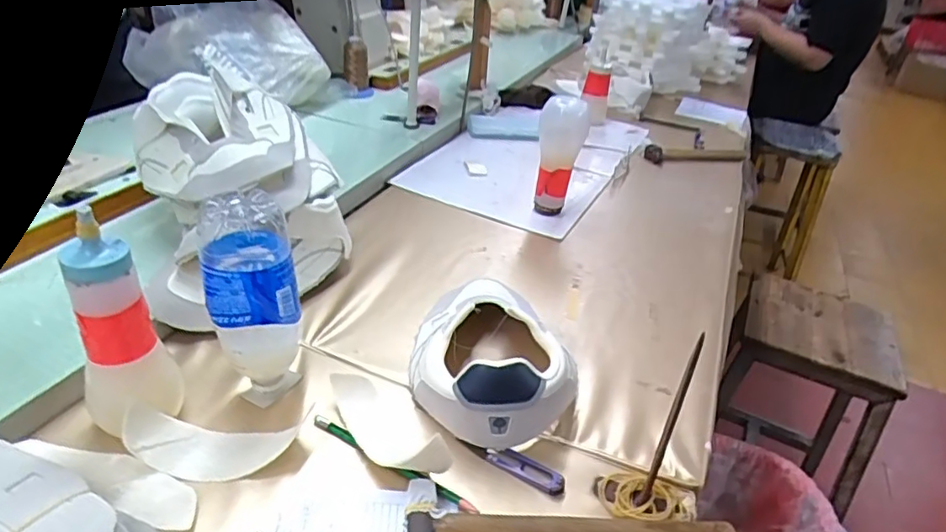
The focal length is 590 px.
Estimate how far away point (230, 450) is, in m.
0.476
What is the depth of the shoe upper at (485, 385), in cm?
60.1
